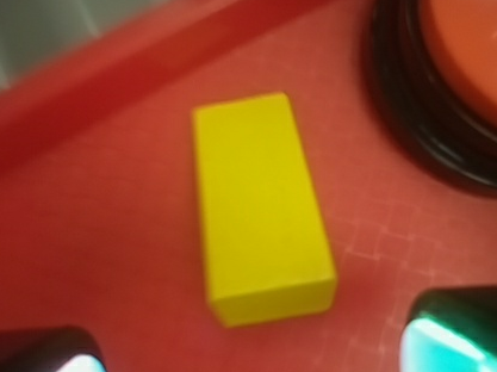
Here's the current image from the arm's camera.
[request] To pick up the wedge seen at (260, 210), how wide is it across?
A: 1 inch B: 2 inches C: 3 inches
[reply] A
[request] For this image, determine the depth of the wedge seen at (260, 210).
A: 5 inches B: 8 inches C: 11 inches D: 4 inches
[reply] D
